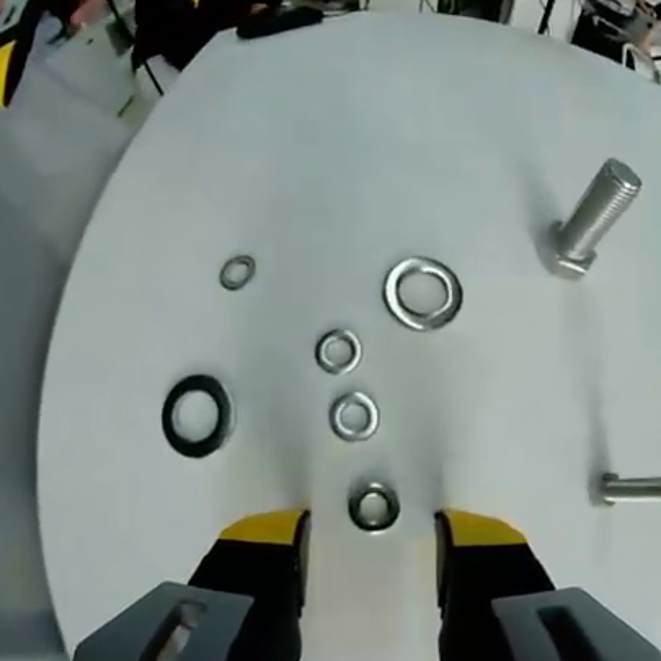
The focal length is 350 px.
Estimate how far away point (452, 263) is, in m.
0.151
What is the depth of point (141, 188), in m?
0.182
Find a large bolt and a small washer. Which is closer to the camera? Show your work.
Large bolt: pixel (614, 185), depth ≈ 9.3 cm
Small washer: pixel (338, 368), depth ≈ 13.7 cm
Comparison: 9.3 < 13.7
Closer: large bolt
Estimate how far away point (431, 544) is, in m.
0.115
